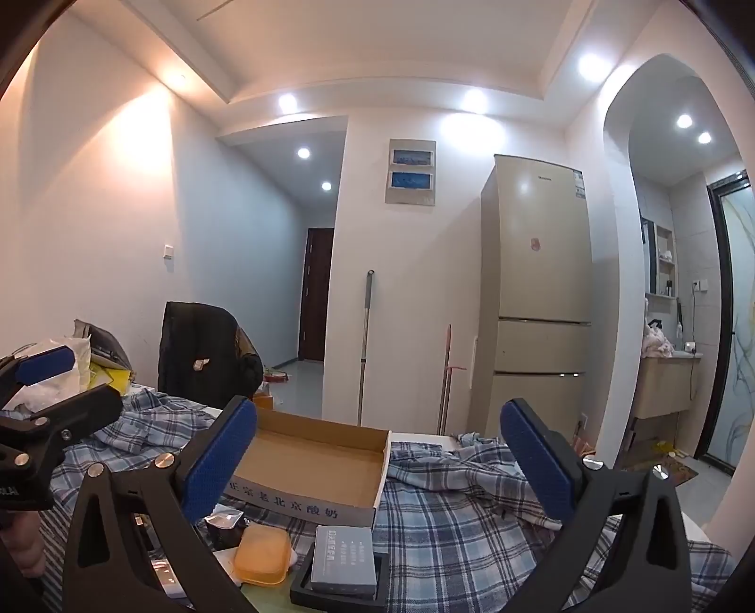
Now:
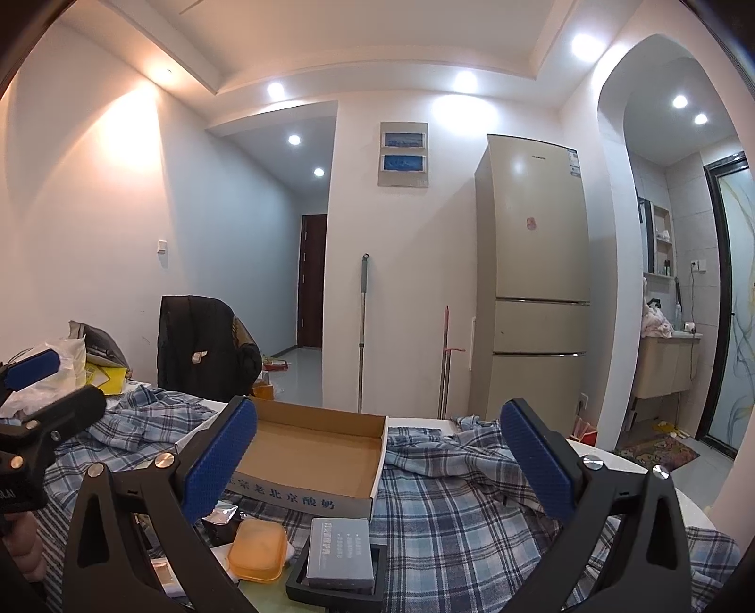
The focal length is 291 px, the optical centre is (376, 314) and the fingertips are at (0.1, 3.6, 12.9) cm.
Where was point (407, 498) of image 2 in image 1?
[408, 510]
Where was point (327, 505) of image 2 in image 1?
[330, 514]
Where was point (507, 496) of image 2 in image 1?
[505, 510]
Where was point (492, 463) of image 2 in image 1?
[492, 478]
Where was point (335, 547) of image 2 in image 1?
[339, 554]
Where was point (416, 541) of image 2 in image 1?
[417, 550]
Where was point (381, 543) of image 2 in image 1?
[382, 552]
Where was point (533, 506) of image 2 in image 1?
[531, 519]
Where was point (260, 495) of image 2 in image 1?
[264, 502]
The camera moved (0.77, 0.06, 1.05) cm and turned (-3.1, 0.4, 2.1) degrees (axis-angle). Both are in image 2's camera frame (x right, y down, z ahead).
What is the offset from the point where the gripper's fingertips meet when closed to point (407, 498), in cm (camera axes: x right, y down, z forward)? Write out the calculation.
In image 1: (408, 510)
Lens distortion: too large to triangulate
Estimated depth ≈ 27.9 cm
Right of the camera ≈ 3.5 cm
Down from the camera ≈ 20.7 cm
Offset = (right, down, depth) - fingertips = (3.5, 20.7, 27.9) - (0.1, 3.6, 12.9) = (3.4, 17.1, 15.0) cm
Would the fingertips close on that exact spot? no
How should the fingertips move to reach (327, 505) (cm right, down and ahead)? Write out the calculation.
In image 1: (330, 514)
Lens distortion: too large to triangulate
Estimated depth ≈ 23.6 cm
Right of the camera ≈ -4.8 cm
Down from the camera ≈ 18.5 cm
Offset = (right, down, depth) - fingertips = (-4.8, 18.5, 23.6) - (0.1, 3.6, 12.9) = (-4.9, 14.9, 10.7) cm
Would the fingertips close on that exact spot? no
